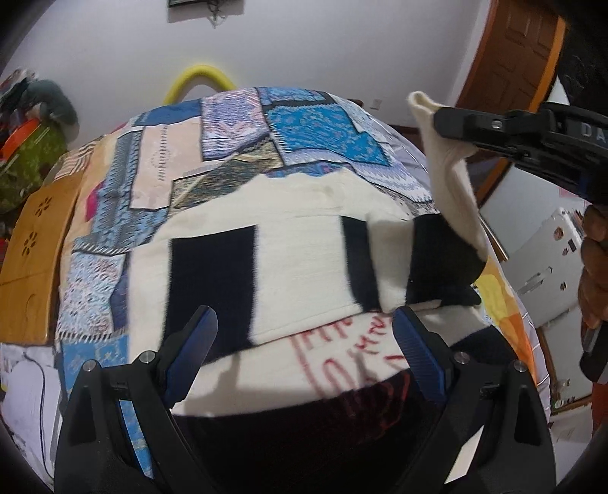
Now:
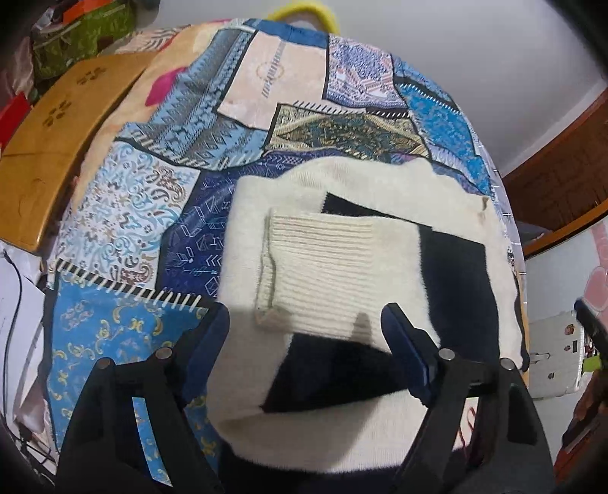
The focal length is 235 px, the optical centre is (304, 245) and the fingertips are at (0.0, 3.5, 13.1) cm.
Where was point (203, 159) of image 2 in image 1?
[126, 245]
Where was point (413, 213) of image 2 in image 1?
[237, 223]
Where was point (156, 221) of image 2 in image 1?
[106, 293]
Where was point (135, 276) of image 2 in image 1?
[102, 327]
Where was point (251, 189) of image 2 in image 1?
[135, 256]
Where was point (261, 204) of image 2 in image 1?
[140, 262]
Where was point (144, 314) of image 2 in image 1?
[111, 348]
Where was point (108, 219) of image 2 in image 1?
[81, 300]
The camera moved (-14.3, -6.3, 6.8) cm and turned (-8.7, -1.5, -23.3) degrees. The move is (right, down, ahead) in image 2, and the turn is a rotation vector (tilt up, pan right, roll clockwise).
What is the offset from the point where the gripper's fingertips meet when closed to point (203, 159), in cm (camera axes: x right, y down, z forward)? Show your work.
Same point in image 1: (126, 245)
Lens distortion: too large to triangulate
Estimated depth ≈ 23.5 cm
Right of the camera ≈ -11.4 cm
Down from the camera ≈ -9.8 cm
From the fingertips = (right, down, depth) - fingertips = (-11.4, -9.8, 23.5) - (0.0, 3.5, 13.1) = (-11.4, -13.3, 10.4) cm
Would the fingertips close on that exact spot? no
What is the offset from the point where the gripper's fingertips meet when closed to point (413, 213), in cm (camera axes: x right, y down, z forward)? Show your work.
Same point in image 1: (237, 223)
Lens distortion: too large to triangulate
Estimated depth ≈ 19.2 cm
Right of the camera ≈ 9.8 cm
Down from the camera ≈ -2.9 cm
From the fingertips = (right, down, depth) - fingertips = (9.8, -2.9, 19.2) - (0.0, 3.5, 13.1) = (9.8, -6.4, 6.1) cm
Would the fingertips close on that exact spot? no
